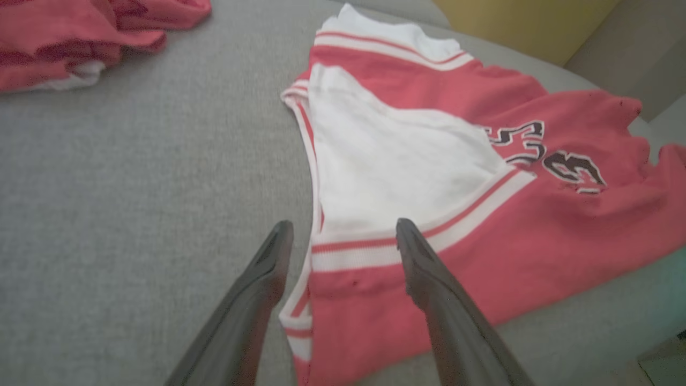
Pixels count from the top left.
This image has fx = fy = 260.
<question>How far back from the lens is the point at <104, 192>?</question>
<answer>0.11 meters</answer>
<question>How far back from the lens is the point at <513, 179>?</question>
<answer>0.16 meters</answer>
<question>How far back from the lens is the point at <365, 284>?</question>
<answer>0.12 meters</answer>
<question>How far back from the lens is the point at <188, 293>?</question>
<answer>0.11 meters</answer>
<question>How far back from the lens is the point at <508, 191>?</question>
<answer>0.16 meters</answer>
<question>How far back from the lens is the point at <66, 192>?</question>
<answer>0.11 meters</answer>
